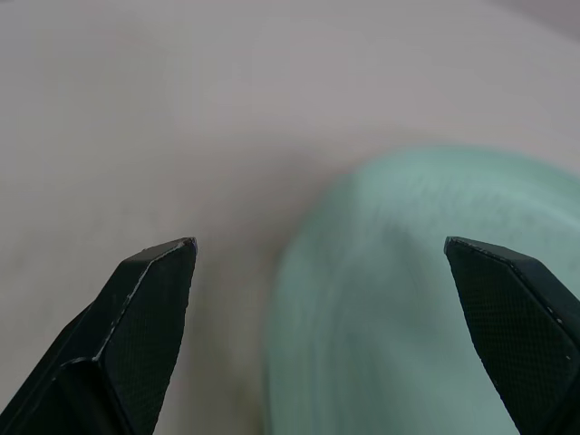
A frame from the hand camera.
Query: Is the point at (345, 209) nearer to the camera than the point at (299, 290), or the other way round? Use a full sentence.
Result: Measured from the camera, the closer of the point at (299, 290) and the point at (345, 209) is the point at (299, 290).
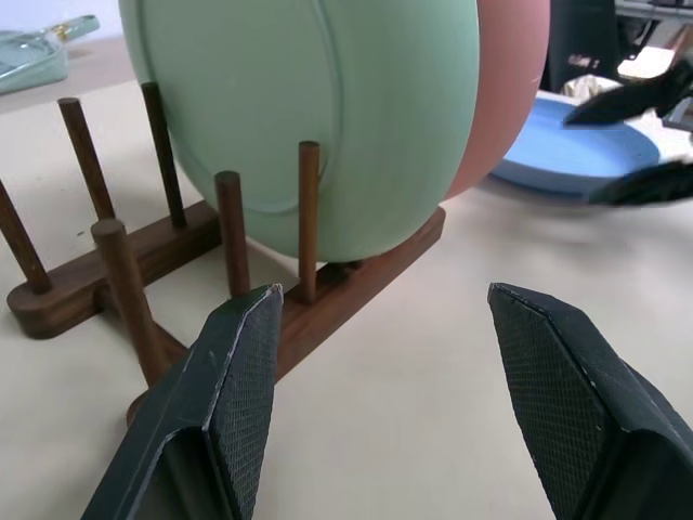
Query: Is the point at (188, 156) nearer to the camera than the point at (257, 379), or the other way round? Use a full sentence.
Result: Measured from the camera, the closer of the point at (257, 379) and the point at (188, 156) is the point at (257, 379).
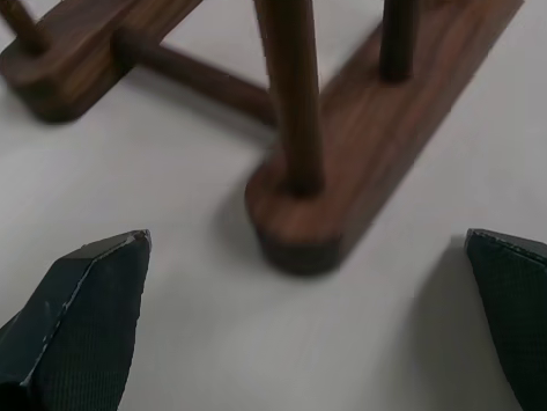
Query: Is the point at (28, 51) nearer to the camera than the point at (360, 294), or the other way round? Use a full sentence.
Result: Measured from the camera, the closer of the point at (360, 294) and the point at (28, 51) is the point at (360, 294).
